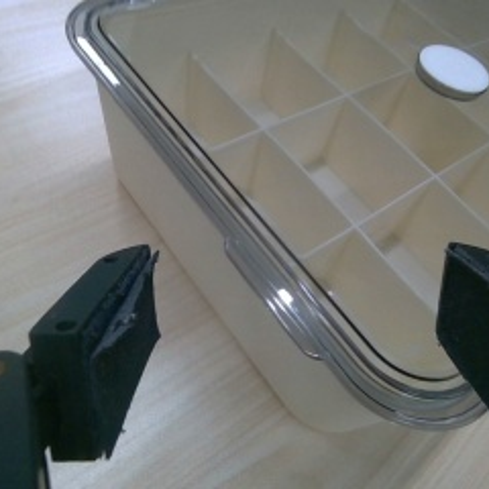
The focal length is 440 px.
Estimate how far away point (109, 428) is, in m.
0.07
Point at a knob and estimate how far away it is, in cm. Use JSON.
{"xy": [453, 72], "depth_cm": 20.6}
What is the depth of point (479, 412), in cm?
11.4
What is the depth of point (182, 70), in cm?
23.2
